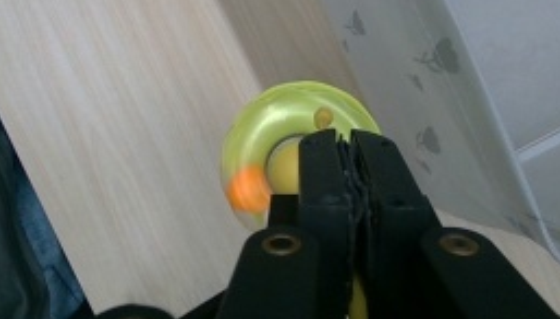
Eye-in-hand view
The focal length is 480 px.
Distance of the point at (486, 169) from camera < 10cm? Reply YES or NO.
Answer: NO
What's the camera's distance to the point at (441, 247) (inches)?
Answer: 2.8in
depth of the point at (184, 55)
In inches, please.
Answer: 16.0in
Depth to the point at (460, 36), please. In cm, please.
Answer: 21.4cm
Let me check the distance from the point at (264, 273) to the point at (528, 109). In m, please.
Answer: 0.415m
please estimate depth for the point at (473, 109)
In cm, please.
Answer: 22.7cm
